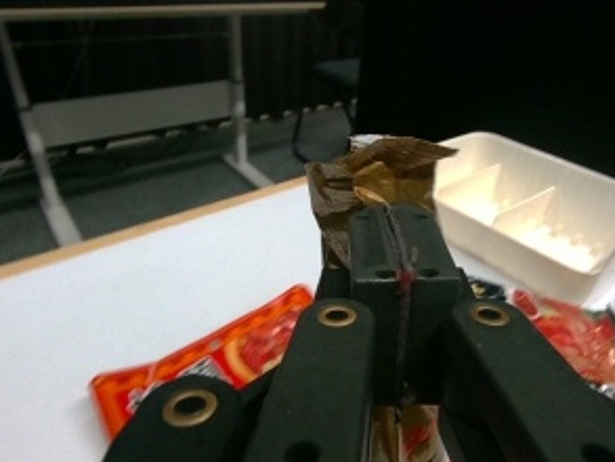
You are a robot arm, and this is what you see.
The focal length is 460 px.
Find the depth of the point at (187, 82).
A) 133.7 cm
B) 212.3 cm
B) 212.3 cm
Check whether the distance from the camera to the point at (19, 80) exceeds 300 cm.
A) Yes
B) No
B) No
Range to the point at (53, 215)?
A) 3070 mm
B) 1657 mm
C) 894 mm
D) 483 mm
B) 1657 mm
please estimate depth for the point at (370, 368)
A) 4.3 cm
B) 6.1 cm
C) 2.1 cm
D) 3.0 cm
B) 6.1 cm
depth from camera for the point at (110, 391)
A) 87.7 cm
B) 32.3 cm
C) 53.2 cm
B) 32.3 cm
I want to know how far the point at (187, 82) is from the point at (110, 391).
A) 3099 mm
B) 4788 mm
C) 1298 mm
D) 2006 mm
D) 2006 mm
